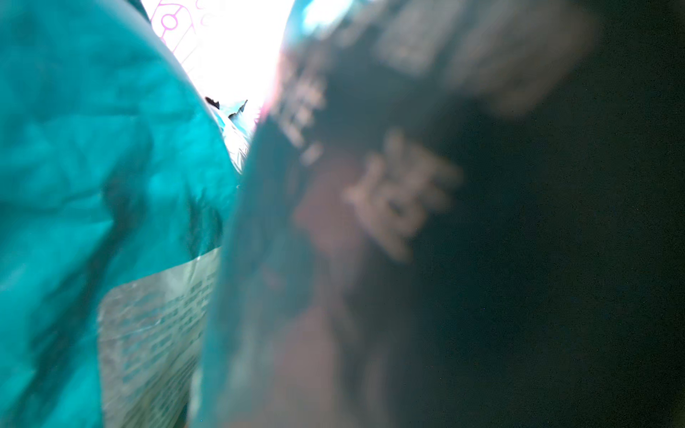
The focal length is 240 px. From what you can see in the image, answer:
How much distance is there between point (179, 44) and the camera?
0.825 ft

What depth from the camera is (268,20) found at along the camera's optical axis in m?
0.25

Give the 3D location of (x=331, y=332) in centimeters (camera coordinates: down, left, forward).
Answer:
(2.1, 0.0, 4.4)

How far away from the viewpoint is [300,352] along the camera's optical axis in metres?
0.05

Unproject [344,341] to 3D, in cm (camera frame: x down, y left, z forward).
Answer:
(2.2, -0.2, 4.3)

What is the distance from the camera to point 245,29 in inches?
9.95

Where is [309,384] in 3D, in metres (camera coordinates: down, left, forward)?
(0.033, 0.005, 0.049)

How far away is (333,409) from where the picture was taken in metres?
0.05

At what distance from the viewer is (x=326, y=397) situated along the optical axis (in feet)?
0.16

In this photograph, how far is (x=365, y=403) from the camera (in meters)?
0.04

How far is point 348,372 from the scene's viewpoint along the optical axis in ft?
0.14

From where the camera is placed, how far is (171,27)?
0.25m
